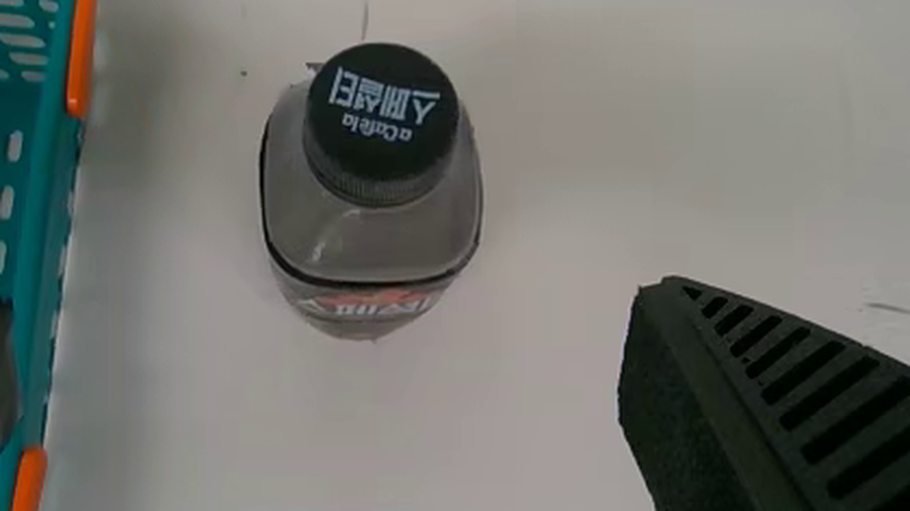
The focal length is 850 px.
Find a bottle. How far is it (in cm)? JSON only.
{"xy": [369, 156], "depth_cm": 20.4}
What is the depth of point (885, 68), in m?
0.413
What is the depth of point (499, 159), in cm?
38.8
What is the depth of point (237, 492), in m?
0.342
